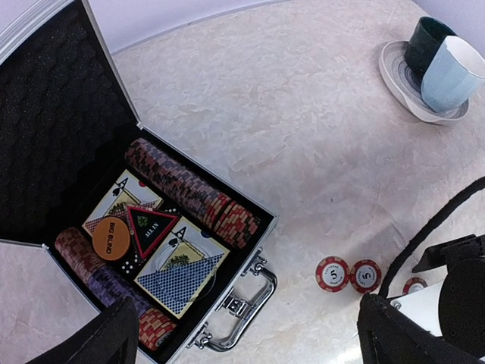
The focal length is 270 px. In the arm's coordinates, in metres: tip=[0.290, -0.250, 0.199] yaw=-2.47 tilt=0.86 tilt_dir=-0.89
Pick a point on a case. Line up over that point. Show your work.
Case: at (70, 121)
Spot straight below the gripper: (248, 300)
Gap right in the picture ≈ -0.168 m
Gap up in the picture ≈ 0.152 m
Picture right, in the arm's axes = (cos(yaw), sin(yaw)) = (cos(-2.47), sin(-2.47)) = (-0.783, -0.622)
Picture up, in the arm's axes = (-sin(yaw), cos(yaw)) = (0.622, -0.783)
Move = gap right × picture right + gap up × picture up = -0.168 × (-0.783, -0.622) + 0.152 × (0.622, -0.783) = (0.226, -0.015) m
Target = tip + move = (0.290, -0.250) + (0.226, -0.015) = (0.516, -0.265) m
Length of the move = √(0.226² + (-0.015)²) = 0.226 m
Lined up to begin with (within 0.02 m)? 0.226 ≥ 0.02, so no
